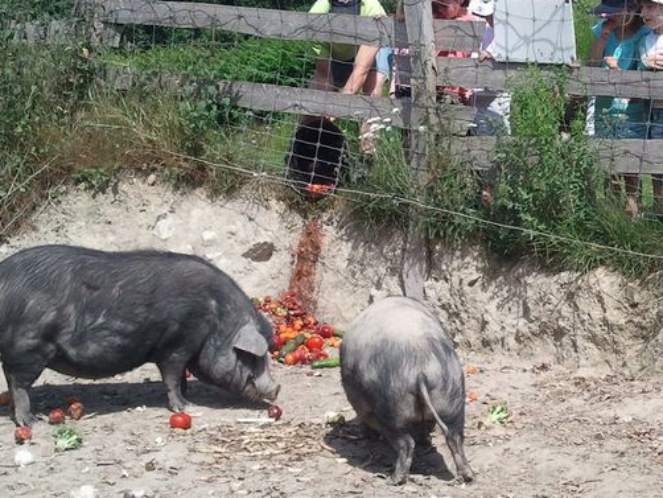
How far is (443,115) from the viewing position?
7.20 meters

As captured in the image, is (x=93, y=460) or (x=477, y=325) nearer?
(x=93, y=460)

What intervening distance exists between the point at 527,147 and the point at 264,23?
2.12 metres

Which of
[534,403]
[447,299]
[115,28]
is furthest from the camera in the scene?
[115,28]

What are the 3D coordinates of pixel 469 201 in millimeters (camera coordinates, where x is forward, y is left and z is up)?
(7254, -853, 294)

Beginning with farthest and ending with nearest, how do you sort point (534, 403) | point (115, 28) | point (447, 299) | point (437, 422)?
point (115, 28), point (447, 299), point (534, 403), point (437, 422)

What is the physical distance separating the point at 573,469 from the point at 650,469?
0.34 meters

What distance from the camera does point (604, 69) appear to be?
21.7 feet

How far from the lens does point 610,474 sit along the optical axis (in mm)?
5084

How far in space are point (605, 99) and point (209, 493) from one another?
3.42 metres

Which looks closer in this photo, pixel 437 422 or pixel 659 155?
pixel 437 422

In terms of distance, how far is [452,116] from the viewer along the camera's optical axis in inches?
283

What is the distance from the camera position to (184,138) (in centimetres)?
831

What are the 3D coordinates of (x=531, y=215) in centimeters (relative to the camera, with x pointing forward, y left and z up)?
(679, -116, 19)

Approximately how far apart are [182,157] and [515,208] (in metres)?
2.58

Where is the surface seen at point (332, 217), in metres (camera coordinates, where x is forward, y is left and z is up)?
(8.04, -0.01, 0.22)

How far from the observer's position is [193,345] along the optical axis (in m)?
6.38

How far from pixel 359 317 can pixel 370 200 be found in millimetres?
2049

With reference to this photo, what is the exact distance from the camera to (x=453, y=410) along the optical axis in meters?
5.28

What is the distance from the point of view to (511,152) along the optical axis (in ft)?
22.4

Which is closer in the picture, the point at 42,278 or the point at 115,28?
the point at 42,278

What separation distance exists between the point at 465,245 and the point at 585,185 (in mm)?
988

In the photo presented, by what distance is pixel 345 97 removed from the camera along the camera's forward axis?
7.74 metres
